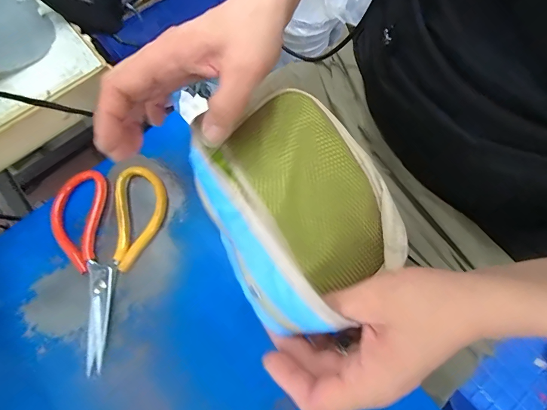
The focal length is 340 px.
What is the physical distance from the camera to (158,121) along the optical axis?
31.4 centimetres

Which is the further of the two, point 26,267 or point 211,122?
point 26,267

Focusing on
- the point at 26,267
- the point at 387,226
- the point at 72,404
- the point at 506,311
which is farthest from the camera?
the point at 26,267

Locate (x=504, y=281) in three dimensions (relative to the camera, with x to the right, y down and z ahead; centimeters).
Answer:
(14.8, 4.9, 20.0)

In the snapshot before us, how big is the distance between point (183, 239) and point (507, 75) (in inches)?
12.46

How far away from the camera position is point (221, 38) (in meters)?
0.237

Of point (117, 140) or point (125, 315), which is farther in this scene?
point (125, 315)

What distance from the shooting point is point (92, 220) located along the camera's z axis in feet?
1.198

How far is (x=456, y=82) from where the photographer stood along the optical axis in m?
0.255

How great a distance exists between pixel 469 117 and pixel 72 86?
35.5 centimetres

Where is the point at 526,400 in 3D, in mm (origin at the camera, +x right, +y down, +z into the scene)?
(436, 337, 537)

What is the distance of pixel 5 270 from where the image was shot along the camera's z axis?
36.8 cm

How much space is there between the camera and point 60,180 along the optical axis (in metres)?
0.709

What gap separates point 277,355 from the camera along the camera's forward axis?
0.787 feet

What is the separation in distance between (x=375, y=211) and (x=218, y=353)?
197 mm

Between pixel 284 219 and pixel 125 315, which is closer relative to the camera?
pixel 284 219

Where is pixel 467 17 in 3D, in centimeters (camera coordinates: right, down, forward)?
(13.9, -13.4, 22.6)

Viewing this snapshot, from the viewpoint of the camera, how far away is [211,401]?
0.309m

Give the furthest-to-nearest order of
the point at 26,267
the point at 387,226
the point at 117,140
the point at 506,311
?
the point at 26,267 → the point at 387,226 → the point at 117,140 → the point at 506,311

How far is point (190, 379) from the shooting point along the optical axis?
1.041ft

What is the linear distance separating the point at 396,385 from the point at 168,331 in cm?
22.2

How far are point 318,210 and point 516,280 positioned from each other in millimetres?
144

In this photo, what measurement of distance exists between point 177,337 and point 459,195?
0.314 meters
